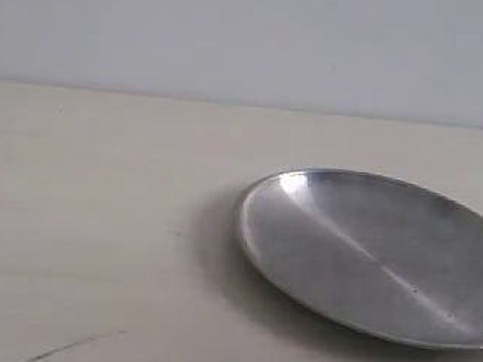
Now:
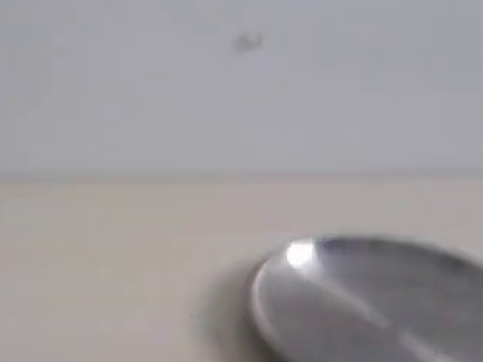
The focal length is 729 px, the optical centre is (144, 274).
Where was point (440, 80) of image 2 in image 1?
[449, 22]
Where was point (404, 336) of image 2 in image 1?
[389, 270]
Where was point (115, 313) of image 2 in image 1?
[100, 221]
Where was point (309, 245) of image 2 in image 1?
[301, 175]
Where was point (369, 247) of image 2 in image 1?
[361, 181]
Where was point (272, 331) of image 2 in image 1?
[258, 253]
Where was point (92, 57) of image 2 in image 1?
out of view
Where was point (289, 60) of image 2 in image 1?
out of view
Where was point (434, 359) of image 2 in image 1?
[416, 295]
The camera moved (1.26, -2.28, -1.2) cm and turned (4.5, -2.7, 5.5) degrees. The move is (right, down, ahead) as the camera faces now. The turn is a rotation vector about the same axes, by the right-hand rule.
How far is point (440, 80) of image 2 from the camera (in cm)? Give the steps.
Match in image 1: (449, 22)
Lens distortion: small
With the camera's turn undone = (449, 22) rotated by (-4.5, 2.7, -5.5) degrees = (459, 51)
Shift in y = 51 - 80 = -29 px
Pixels from centre = 51 - 274 = -223 px
Depth = (focal length · move down - pixels from centre · move ahead) / shift = (729 · (-2.28) - (-223) · (-1.2)) / (-29) = (-1662.12 - 267.6) / (-29) = -1929.72 / (-29) = 66.5 cm
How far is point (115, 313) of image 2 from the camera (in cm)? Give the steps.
Match in image 1: (100, 221)
Lens distortion: small
With the camera's turn undone = (100, 221) rotated by (-4.5, 2.7, -5.5) degrees = (132, 281)
Shift in y = 281 - 313 = -32 px
Pixels from centre = 281 - 274 = 7 px
Depth = (focal length · move down - pixels from centre · move ahead) / shift = (729 · (-2.28) - 7 · (-1.2)) / (-32) = (-1662.12 - (-8.4)) / (-32) = -1653.72 / (-32) = 51.7 cm
